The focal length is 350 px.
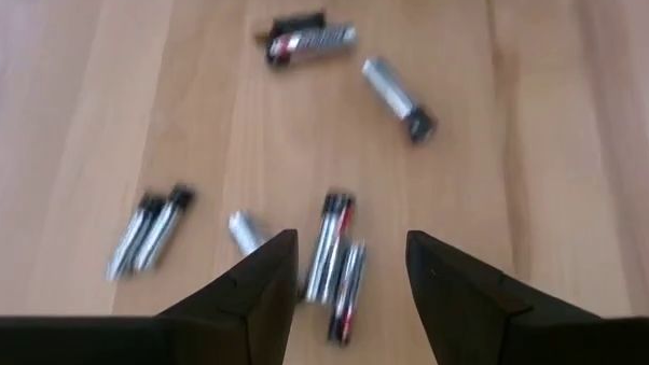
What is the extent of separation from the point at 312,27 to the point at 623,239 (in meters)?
0.18

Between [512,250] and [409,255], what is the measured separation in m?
0.08

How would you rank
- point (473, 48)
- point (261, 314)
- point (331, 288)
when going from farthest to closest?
point (473, 48) > point (331, 288) > point (261, 314)

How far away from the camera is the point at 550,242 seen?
0.16 m

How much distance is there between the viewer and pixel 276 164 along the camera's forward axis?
0.18 metres

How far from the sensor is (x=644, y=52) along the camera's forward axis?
17.9 cm

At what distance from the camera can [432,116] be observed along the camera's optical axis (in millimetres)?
180

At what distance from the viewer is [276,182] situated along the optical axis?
0.581 ft

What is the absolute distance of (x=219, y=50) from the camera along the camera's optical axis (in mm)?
203

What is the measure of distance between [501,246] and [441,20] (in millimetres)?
127

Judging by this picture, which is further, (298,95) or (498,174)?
(298,95)

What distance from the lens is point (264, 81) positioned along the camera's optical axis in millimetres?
194

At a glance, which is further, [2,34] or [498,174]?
[2,34]

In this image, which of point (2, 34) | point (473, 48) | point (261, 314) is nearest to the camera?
point (261, 314)

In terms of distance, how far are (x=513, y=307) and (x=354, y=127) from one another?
0.13 m

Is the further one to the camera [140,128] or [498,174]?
[140,128]

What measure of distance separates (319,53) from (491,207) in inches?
4.72

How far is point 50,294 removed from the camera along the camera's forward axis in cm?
17.1

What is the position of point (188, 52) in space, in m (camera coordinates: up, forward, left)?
(0.076, 0.204, 0.080)

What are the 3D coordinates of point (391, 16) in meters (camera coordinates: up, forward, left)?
(0.095, 0.199, -0.039)

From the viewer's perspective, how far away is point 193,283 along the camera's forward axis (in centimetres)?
16.6

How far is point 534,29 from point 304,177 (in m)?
0.15

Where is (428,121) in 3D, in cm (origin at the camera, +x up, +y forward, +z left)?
(3.0, 16.8, -5.0)
